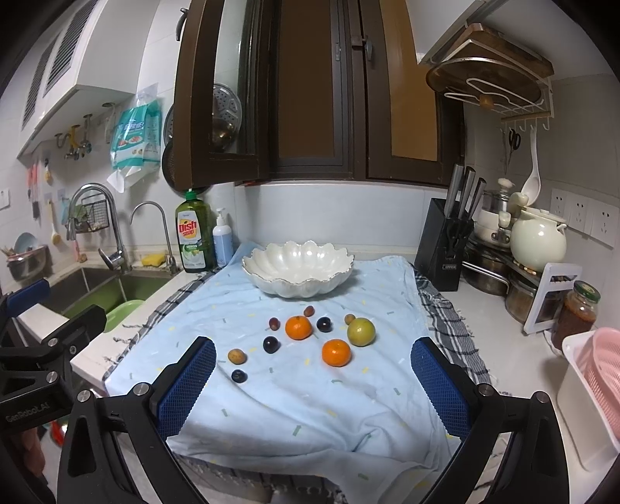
Find the difference in distance from the camera, the dish soap bottle near x=193, y=232 versus the light blue cloth near x=302, y=403. (in meters) 0.366
Find the difference in distance from the camera, the black knife block near x=445, y=248 versus the green citrus near x=361, y=331. (in meters) 0.160
Find the difference in distance from the camera, the surface at x=171, y=354 versus the surface at x=431, y=349. (in meters) 0.252
Find the difference in distance from the camera, the white scalloped bowl near x=297, y=268 versus the surface at x=276, y=303. (in meters) 0.167
